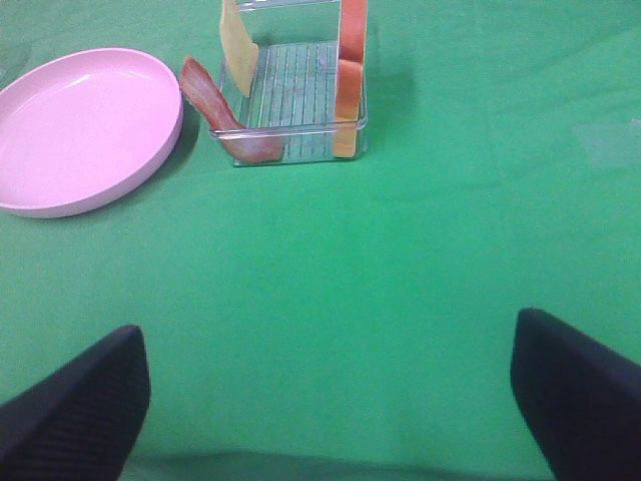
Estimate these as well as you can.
<question>Point [150, 418] and point [558, 250]: distance? In m, please. Just the number.</question>
<answer>0.299</answer>
<question>quick check: point [264, 140] or point [150, 418] closer to cam?</question>
<answer>point [150, 418]</answer>
<question>Tell me: point [34, 24] or point [378, 161], which is nearer the camera?</question>
<answer>point [378, 161]</answer>
<question>the camera and point [558, 250] less than 0.9 metres apart?</question>
<answer>Yes</answer>
<question>Give me the depth of point [406, 283]. In m, please. Just the number.</question>
<answer>0.357</answer>
<question>How far away does point [311, 451] sit from the point where this was shot? In m, please. Just the number.</question>
<answer>0.303</answer>
<question>Please give distance of point [264, 140] from point [311, 451]. In m, please. Just the number.</question>
<answer>0.235</answer>
